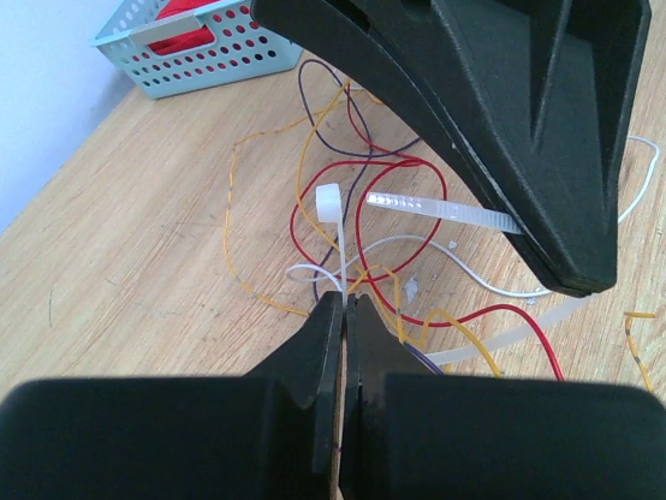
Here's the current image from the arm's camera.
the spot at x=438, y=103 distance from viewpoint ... 11.3 cm.
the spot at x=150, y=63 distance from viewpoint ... 47.9 cm.
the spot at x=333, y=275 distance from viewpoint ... 29.0 cm.
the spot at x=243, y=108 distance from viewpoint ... 44.5 cm.
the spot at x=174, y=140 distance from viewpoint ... 46.4 cm.
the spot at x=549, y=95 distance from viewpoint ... 10.6 cm.
